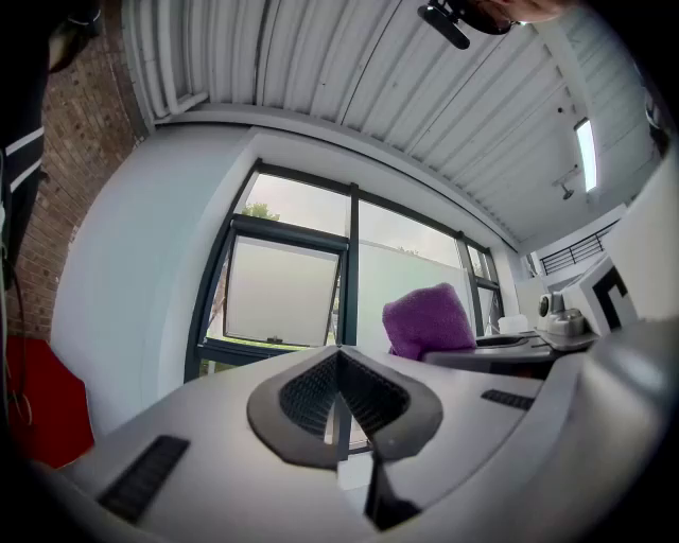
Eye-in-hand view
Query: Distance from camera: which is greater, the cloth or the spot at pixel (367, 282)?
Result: the spot at pixel (367, 282)
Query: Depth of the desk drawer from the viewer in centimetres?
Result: no desk drawer visible
